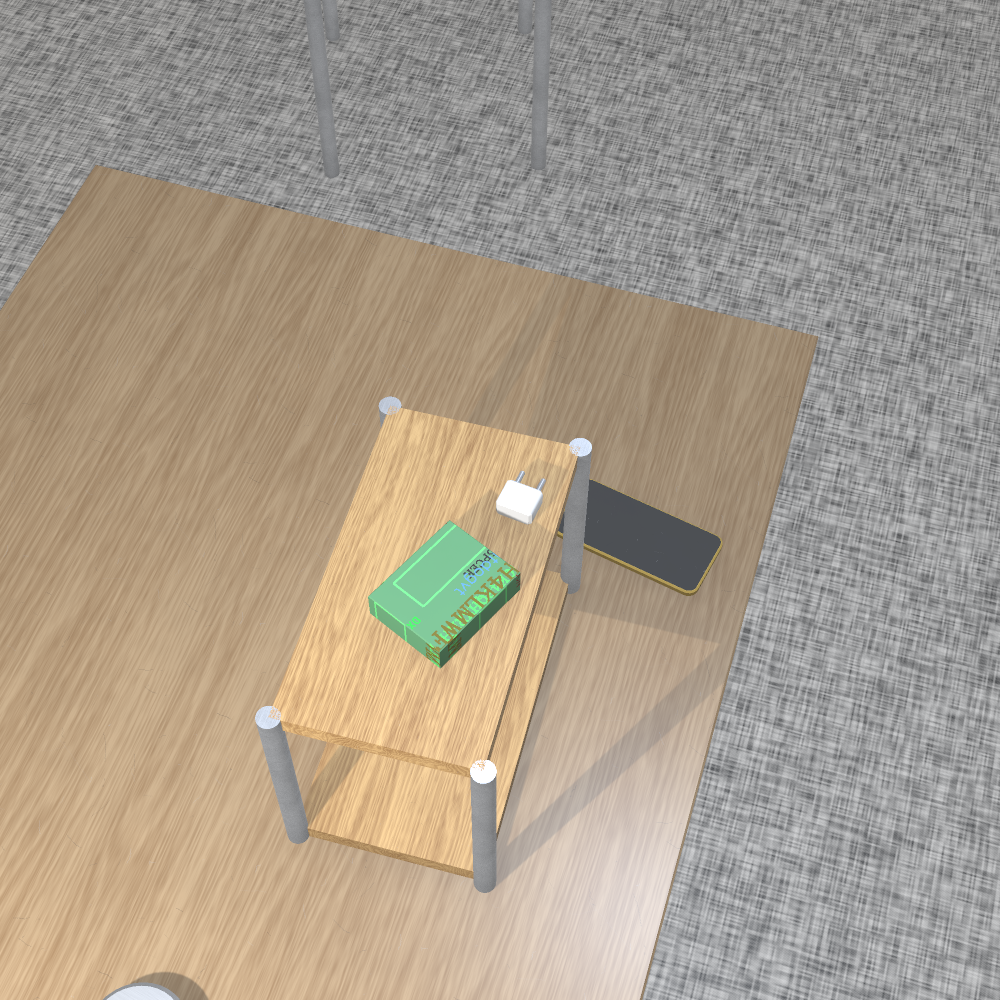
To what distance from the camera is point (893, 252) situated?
2791 mm

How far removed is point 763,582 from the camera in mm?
2406

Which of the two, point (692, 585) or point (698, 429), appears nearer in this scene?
point (692, 585)

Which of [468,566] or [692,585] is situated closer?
[468,566]

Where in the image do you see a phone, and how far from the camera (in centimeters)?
(647,539), 155.6 centimeters

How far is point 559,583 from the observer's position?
1.516 m

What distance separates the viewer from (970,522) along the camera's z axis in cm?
246.9

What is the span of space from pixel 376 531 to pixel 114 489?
0.418 meters

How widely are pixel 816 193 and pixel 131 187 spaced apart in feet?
4.776

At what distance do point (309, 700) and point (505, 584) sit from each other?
0.578ft

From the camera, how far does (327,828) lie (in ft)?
4.510

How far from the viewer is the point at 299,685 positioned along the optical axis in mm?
1218

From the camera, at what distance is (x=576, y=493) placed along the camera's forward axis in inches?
54.65

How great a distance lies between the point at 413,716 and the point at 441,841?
0.692 feet

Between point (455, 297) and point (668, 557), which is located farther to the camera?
point (455, 297)

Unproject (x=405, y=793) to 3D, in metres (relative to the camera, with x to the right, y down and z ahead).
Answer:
(-0.083, 0.259, 1.393)

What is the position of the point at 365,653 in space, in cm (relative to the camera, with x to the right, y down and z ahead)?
(-10.5, 12.0, 123.4)

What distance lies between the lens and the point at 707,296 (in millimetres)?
2732
